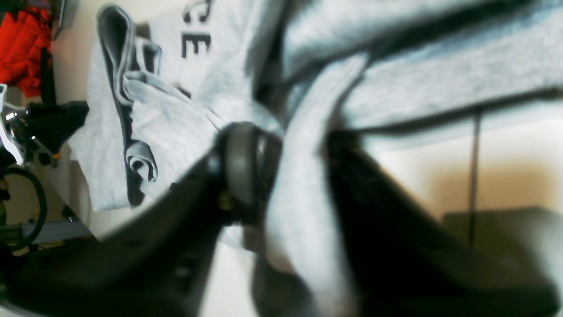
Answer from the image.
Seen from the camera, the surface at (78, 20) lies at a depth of 42 centimetres.
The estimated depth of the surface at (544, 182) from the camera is 7 centimetres.
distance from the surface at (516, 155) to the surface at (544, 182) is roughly 1 centimetre
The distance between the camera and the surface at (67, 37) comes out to 49 centimetres.
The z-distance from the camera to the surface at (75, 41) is 44 centimetres.
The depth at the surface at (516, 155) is 7 centimetres.
